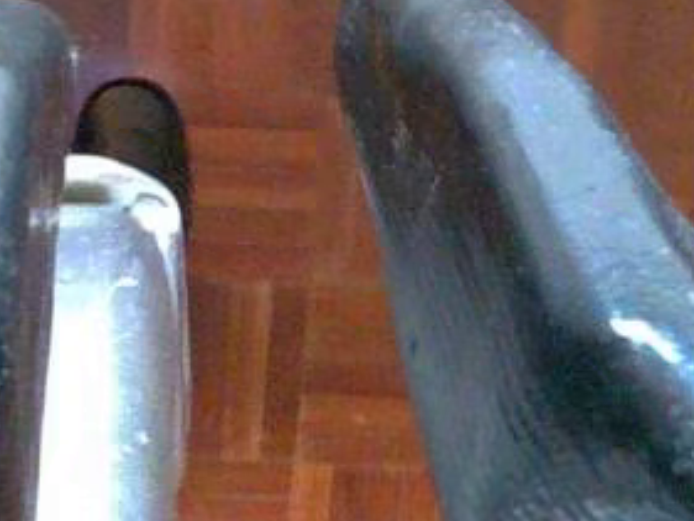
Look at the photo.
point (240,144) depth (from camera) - 668mm
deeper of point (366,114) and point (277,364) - point (277,364)
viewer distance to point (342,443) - 744mm
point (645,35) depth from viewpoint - 687mm
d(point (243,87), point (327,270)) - 143mm
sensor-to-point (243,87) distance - 656mm
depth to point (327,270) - 703mm
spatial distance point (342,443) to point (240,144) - 235mm
